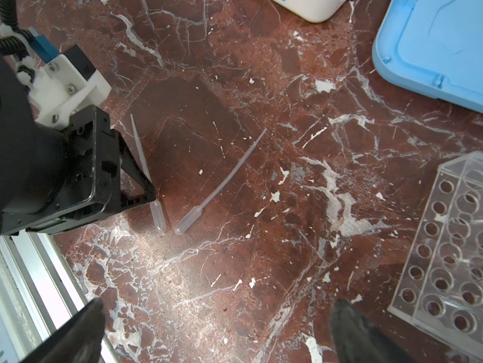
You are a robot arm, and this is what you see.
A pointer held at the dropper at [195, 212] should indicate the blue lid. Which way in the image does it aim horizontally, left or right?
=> right
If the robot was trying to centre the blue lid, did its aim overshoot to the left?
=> yes
